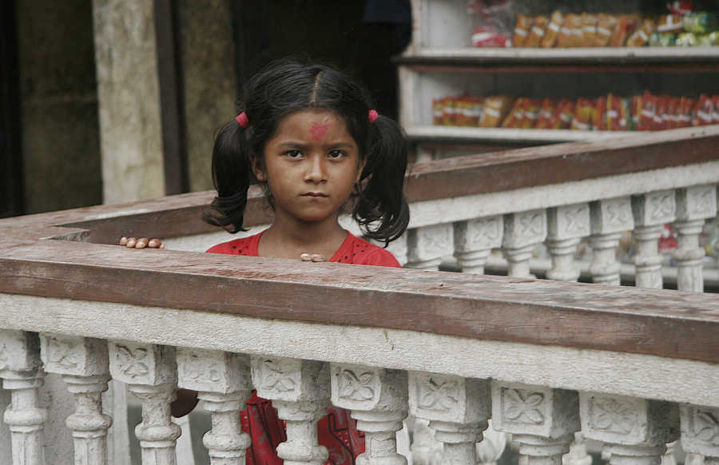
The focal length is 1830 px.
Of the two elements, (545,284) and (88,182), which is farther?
(88,182)

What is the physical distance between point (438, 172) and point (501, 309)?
253 cm

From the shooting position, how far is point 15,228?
12.7 ft

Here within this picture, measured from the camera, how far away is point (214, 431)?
3016 mm

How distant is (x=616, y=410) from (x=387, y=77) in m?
9.57

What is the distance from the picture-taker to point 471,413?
8.66 feet

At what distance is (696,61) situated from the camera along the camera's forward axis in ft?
27.6

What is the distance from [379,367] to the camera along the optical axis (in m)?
2.68

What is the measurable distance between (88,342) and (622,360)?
47.4 inches

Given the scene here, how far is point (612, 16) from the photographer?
9.33 metres

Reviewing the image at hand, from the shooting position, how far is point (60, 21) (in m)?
13.7

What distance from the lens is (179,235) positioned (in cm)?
446

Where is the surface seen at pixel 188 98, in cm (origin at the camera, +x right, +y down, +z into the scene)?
(-93, -73, 998)

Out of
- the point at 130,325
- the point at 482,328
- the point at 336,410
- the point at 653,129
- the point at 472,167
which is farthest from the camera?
the point at 653,129

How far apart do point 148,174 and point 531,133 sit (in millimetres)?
2250

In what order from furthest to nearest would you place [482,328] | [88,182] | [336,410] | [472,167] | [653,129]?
[88,182] > [653,129] > [472,167] > [336,410] > [482,328]

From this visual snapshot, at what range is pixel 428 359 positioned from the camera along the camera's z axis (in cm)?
250

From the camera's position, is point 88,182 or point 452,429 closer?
point 452,429

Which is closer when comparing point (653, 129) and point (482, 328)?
point (482, 328)

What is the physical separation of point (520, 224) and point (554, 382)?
111 inches

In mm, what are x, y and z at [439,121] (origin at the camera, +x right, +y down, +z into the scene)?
(455, -628, 10375)

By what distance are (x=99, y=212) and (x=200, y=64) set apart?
5638 millimetres

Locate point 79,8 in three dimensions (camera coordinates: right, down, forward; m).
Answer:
(-2.10, -1.68, 13.73)
